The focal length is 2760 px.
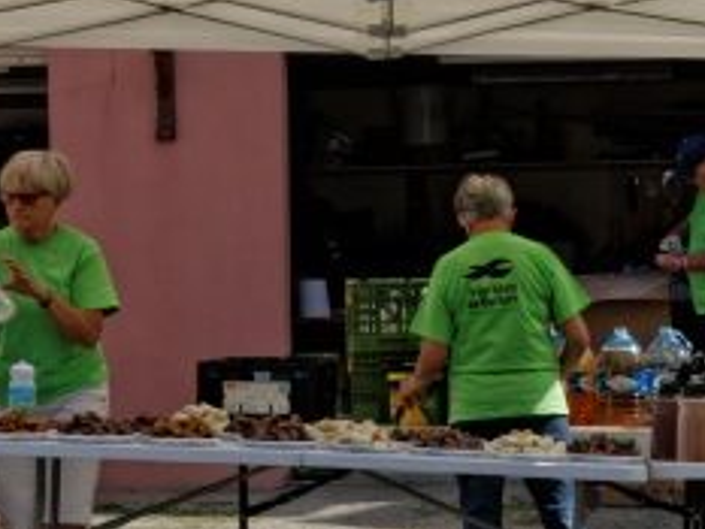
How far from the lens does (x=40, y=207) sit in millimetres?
8705

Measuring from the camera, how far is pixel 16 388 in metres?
8.55

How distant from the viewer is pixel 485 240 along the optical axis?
8.97 metres

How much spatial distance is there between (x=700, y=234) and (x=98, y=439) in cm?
541

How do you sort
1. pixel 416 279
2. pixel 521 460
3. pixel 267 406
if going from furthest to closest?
pixel 416 279
pixel 267 406
pixel 521 460

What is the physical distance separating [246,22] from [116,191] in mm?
4834

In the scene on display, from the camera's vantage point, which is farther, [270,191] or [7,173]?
[270,191]

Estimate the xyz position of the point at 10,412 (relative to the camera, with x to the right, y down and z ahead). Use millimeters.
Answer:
(-1036, 451, 8323)

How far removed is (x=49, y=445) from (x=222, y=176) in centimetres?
681

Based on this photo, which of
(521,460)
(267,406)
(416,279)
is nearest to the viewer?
(521,460)

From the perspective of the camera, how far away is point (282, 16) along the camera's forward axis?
9.81 meters

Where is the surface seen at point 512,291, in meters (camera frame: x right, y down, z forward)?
(0.51, 0.09, 8.84)

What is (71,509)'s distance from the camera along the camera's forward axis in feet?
28.3

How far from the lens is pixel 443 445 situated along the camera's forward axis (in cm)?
797

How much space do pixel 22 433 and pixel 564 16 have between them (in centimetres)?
277

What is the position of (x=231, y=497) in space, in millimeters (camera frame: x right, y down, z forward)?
(-634, 1222, 14467)

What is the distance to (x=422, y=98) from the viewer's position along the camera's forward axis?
15.7m

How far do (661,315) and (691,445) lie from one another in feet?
20.7

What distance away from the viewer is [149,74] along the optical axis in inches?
574

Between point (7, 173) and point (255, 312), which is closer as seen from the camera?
point (7, 173)

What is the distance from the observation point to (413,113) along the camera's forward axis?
15752 mm

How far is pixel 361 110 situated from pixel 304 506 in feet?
9.76

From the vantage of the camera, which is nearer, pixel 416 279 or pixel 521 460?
pixel 521 460
